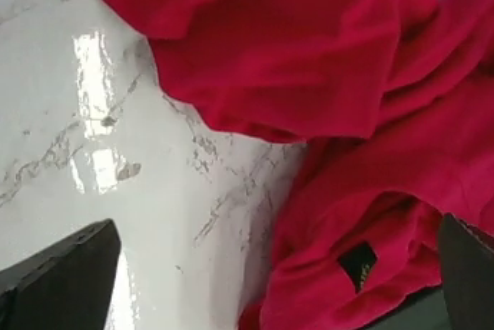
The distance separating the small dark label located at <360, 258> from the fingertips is 11.0 cm.
